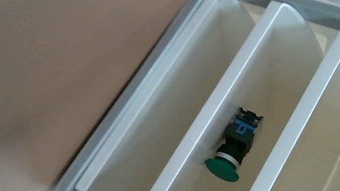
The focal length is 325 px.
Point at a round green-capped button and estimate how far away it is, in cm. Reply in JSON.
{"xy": [235, 143], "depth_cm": 35.7}
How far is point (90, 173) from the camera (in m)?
0.294
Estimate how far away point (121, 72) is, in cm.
30.7
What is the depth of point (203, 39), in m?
0.344
